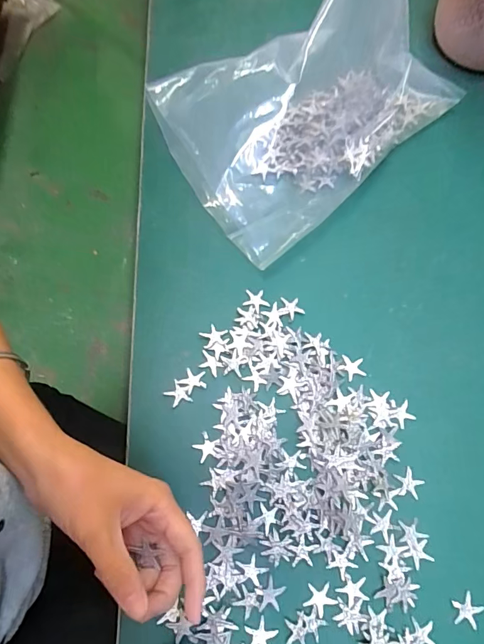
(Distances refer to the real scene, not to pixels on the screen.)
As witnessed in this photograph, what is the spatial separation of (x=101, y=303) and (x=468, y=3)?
3.009 feet

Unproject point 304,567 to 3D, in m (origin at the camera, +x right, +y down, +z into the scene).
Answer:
(0.045, 0.190, 0.305)

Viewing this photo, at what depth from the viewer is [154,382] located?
1.140ft

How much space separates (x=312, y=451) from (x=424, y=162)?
1.043 feet

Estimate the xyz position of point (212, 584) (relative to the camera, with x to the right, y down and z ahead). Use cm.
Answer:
(-2.4, 19.7, 29.0)

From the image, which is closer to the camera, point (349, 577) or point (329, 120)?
point (349, 577)

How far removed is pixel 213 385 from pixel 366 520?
0.162 metres

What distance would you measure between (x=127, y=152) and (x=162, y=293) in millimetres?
1070

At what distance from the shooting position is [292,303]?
390 millimetres

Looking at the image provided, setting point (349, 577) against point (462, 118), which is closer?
point (349, 577)

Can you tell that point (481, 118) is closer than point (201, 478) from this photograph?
No

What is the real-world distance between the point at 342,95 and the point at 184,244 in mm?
214

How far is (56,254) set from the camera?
1.182m

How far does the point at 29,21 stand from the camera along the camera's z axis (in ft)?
5.186

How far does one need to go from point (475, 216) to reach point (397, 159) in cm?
9.6

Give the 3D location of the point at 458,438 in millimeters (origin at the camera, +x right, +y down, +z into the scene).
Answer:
(179, 103, 362)

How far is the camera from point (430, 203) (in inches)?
17.66

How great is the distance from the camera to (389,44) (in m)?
0.440

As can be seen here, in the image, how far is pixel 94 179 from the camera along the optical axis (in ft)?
4.288

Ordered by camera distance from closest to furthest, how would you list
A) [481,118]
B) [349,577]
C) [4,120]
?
1. [349,577]
2. [481,118]
3. [4,120]

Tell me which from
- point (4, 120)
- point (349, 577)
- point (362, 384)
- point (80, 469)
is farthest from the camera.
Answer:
point (4, 120)

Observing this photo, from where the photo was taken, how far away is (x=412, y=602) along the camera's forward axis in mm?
303

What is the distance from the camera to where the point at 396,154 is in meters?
0.459
